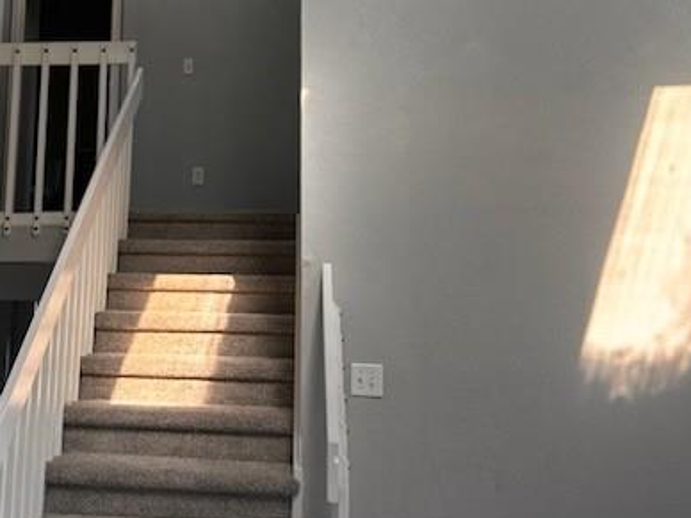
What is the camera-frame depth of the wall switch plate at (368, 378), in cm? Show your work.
Edge pixels: (366, 362), (366, 398)
True span parallel to the image plane: about 12.4 cm
Span in pixels = 398 - 362 = 36 px
Focal length: about 880 px
Distance = focal length * true span / span in pixels = 880 * 12.4 / 36 = 303.1 cm
